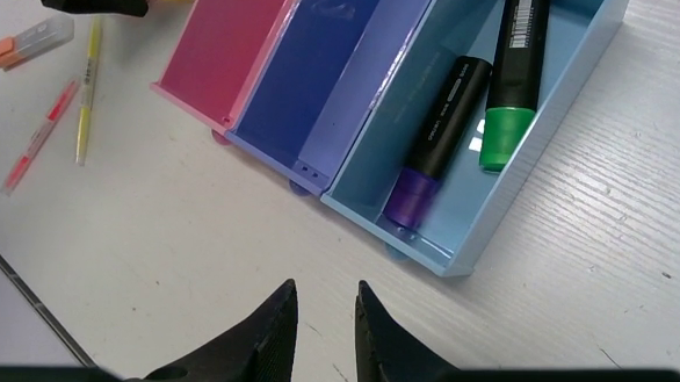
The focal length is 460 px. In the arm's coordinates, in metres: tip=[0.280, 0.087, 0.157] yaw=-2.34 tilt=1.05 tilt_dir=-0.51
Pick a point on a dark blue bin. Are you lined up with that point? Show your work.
Dark blue bin: at (345, 55)
Where the gripper would land if lowered vertically: (431, 291)
Error right in the image ~ -0.054 m
Error up in the image ~ 0.158 m
Image right, in the arm's axes = (cos(yaw), sin(yaw)) = (cos(-2.34), sin(-2.34)) = (-0.696, -0.718)
Image up, in the arm's axes = (-sin(yaw), cos(yaw)) = (0.718, -0.696)
Move = error right * image right + error up * image up = -0.054 * (-0.696, -0.718) + 0.158 * (0.718, -0.696) = (0.151, -0.071) m
Target = tip + move = (0.280, 0.087) + (0.151, -0.071) = (0.431, 0.016) m
Distance to move = sqrt(0.151**2 + (-0.071)**2) = 0.167 m
Lined up (within 0.02 m)? 0.167 >= 0.02, so no
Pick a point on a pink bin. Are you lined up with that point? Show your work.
Pink bin: at (246, 36)
Where the gripper would land if lowered vertically: (431, 291)
Error right in the image ~ -0.126 m
Error up in the image ~ 0.181 m
Image right, in the arm's axes = (cos(yaw), sin(yaw)) = (cos(-2.34), sin(-2.34)) = (-0.696, -0.718)
Image up, in the arm's axes = (-sin(yaw), cos(yaw)) = (0.718, -0.696)
Move = error right * image right + error up * image up = -0.126 * (-0.696, -0.718) + 0.181 * (0.718, -0.696) = (0.218, -0.036) m
Target = tip + move = (0.280, 0.087) + (0.218, -0.036) = (0.498, 0.051) m
Distance to move = sqrt(0.218**2 + (-0.036)**2) = 0.221 m
Lined up (within 0.02 m)? 0.221 >= 0.02, so no
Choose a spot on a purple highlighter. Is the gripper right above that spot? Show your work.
Purple highlighter: at (414, 196)
Where the gripper would land if lowered vertically: (431, 291)
Error right in the image ~ -0.006 m
Error up in the image ~ 0.057 m
Image right, in the arm's axes = (cos(yaw), sin(yaw)) = (cos(-2.34), sin(-2.34)) = (-0.696, -0.718)
Image up, in the arm's axes = (-sin(yaw), cos(yaw)) = (0.718, -0.696)
Move = error right * image right + error up * image up = -0.006 * (-0.696, -0.718) + 0.057 * (0.718, -0.696) = (0.045, -0.035) m
Target = tip + move = (0.280, 0.087) + (0.045, -0.035) = (0.325, 0.052) m
Distance to move = sqrt(0.045**2 + (-0.035)**2) = 0.057 m
Lined up (within 0.02 m)? 0.057 >= 0.02, so no
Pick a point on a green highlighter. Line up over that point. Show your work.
Green highlighter: at (501, 135)
Where the gripper would land if lowered vertically: (431, 291)
Error right in the image ~ 0.045 m
Error up in the image ~ 0.086 m
Image right, in the arm's axes = (cos(yaw), sin(yaw)) = (cos(-2.34), sin(-2.34)) = (-0.696, -0.718)
Image up, in the arm's axes = (-sin(yaw), cos(yaw)) = (0.718, -0.696)
Move = error right * image right + error up * image up = 0.045 * (-0.696, -0.718) + 0.086 * (0.718, -0.696) = (0.030, -0.092) m
Target = tip + move = (0.280, 0.087) + (0.030, -0.092) = (0.310, -0.005) m
Distance to move = sqrt(0.030**2 + (-0.092)**2) = 0.097 m
Lined up to begin with (within 0.02 m)? 0.097 >= 0.02, so no
